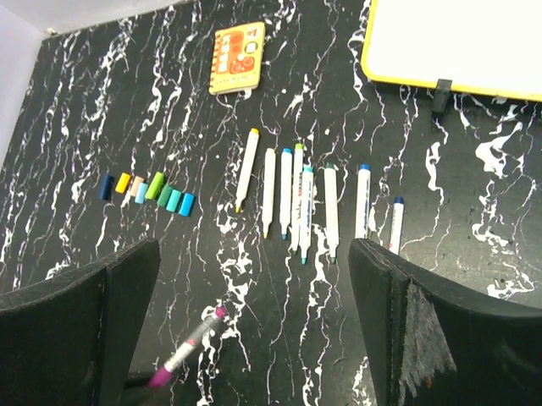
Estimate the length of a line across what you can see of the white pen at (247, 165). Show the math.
Physical size ≈ 11.2 cm
Opposite edges: (237, 212), (255, 129)
Apparent size = √((255 − 237)² + (212 − 129)²) = 85 px
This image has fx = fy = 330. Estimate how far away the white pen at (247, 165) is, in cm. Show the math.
Depth = focal length × physical size / apparent size = 330 × 11.2 / 85 = 43.5 cm
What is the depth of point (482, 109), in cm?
33.7
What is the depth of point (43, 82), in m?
0.702
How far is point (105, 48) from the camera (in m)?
0.639
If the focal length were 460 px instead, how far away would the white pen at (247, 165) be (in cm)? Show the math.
Depth = focal length × physical size / apparent size = 460 × 11.2 / 85 = 60.6 cm
